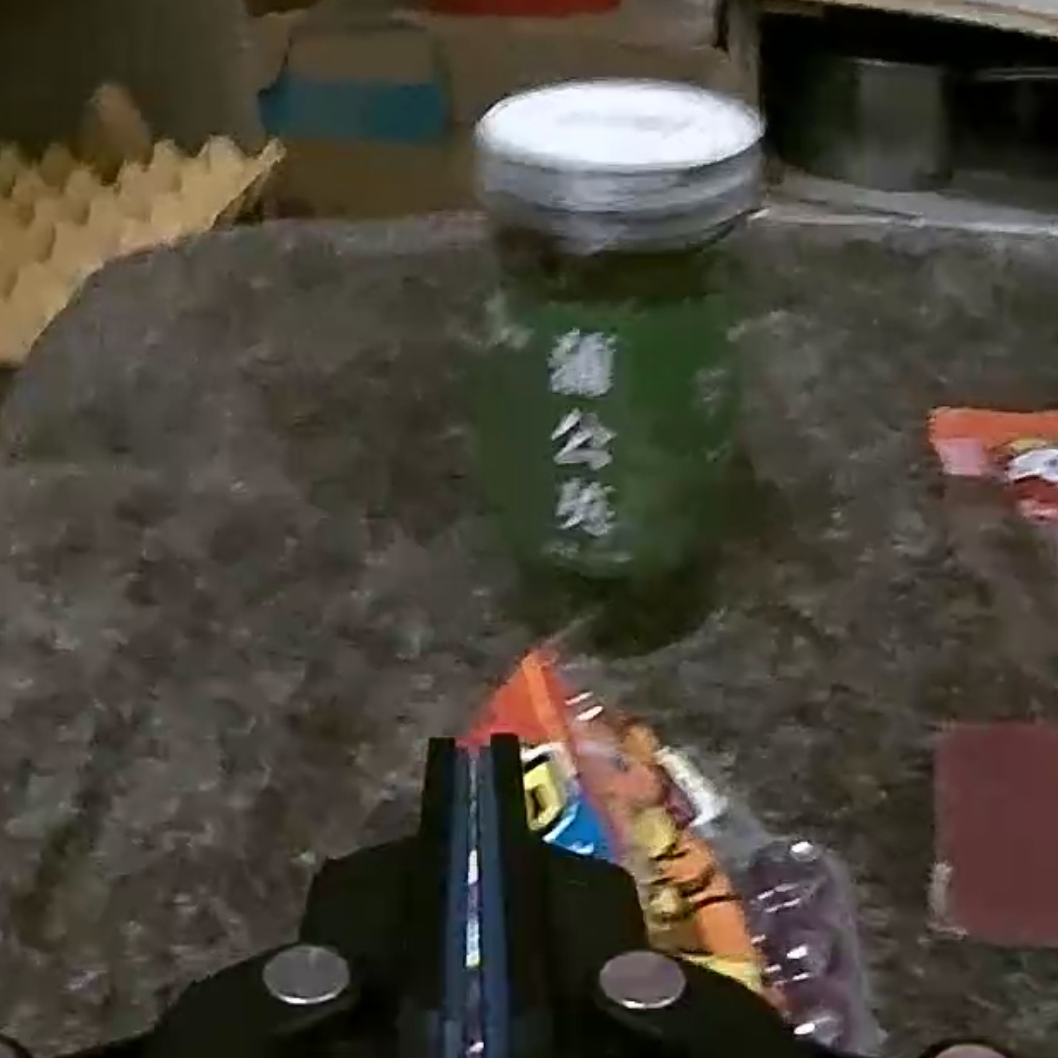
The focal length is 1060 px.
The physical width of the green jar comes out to 5.4 cm.
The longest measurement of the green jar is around 11.5 cm.
